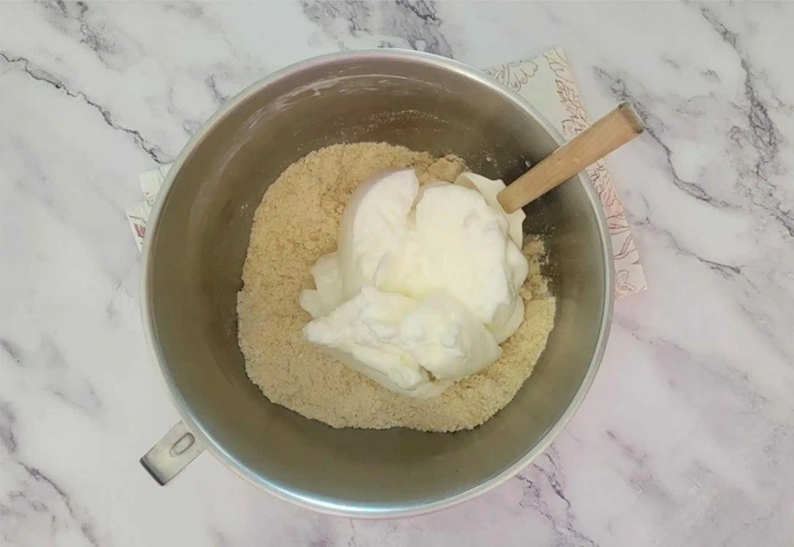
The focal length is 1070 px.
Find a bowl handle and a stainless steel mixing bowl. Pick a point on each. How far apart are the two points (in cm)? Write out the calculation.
Bowl handle: pixel (171, 453), depth ≈ 52.9 cm
Stainless steel mixing bowl: pixel (221, 243), depth ≈ 57.8 cm
Gap across the image ≈ 10.6 cm
Depth gap = 57.8 - 52.9 = 4.9 cm
Total distance = √(gap across the image² + depth gap²) = √(10.6² + 4.9²) = 11.7 cm
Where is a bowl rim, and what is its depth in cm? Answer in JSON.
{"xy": [341, 505], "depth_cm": 51.7}
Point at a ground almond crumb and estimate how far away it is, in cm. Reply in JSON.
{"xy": [287, 274], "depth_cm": 58.7}
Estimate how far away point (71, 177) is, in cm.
61.7
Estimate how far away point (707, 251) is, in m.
0.623
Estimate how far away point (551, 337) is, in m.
0.565
